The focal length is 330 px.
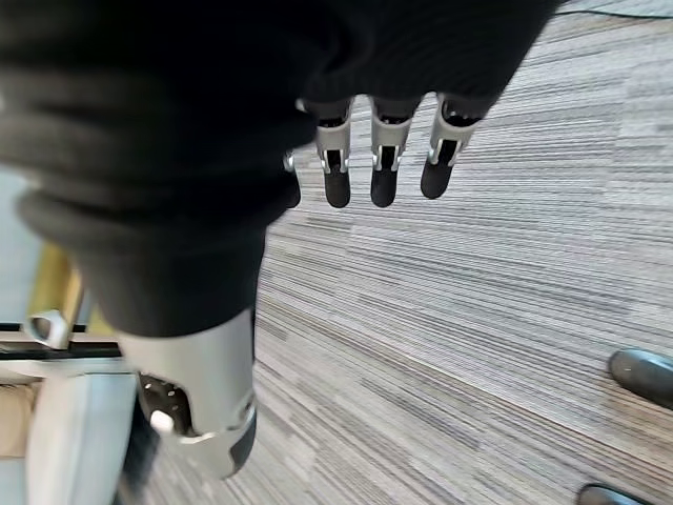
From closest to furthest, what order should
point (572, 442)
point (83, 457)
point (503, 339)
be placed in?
point (572, 442)
point (503, 339)
point (83, 457)

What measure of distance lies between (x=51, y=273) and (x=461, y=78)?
132.5 cm

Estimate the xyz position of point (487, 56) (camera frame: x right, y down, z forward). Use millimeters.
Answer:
(32, -40, 63)

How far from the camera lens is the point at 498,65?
66mm

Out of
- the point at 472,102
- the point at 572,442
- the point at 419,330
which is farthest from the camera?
the point at 419,330

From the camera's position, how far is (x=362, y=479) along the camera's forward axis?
28.05 inches

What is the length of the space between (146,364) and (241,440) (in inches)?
1.52

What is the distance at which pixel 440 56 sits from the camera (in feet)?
0.205

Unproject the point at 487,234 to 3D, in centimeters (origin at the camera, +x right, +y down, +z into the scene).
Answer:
(31.4, -6.1, 62.6)

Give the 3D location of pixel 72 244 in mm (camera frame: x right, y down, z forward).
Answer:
(-37, -3, 49)

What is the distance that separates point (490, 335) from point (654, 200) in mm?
306

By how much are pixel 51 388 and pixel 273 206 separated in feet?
5.371

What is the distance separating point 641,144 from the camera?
1.611ft

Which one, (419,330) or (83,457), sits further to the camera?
(83,457)

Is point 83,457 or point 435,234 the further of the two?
point 83,457

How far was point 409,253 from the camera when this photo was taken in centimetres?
73.1

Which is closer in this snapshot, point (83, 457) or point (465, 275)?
point (465, 275)

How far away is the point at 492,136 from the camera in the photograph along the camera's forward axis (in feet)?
2.132

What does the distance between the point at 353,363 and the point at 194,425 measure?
0.741 meters

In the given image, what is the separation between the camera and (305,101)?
0.064 meters

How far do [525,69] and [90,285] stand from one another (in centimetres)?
80.9

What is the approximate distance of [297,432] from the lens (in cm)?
86.7

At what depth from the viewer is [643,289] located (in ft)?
1.524
